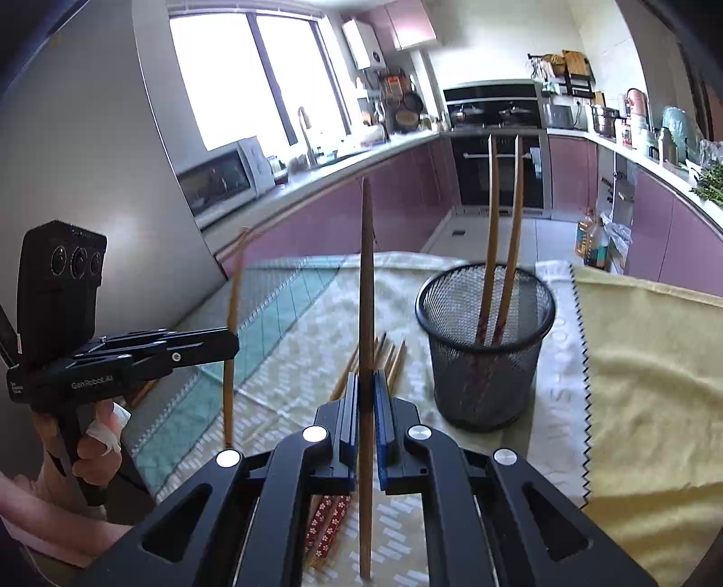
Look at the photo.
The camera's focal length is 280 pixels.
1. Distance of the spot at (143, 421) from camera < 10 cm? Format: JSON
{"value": false}
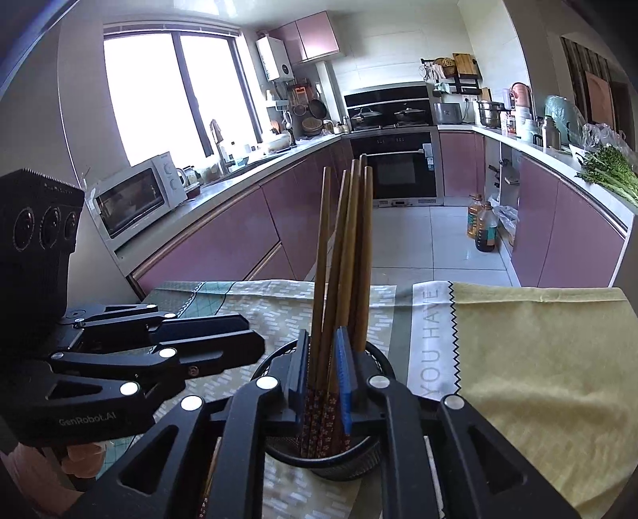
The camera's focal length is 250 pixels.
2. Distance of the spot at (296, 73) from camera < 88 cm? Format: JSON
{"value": false}
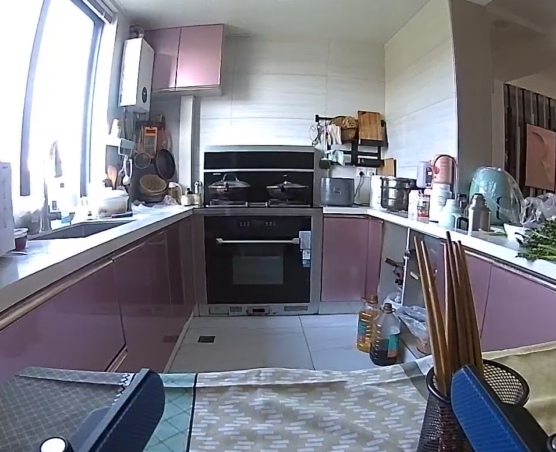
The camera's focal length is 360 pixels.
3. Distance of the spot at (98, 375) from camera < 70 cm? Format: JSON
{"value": true}
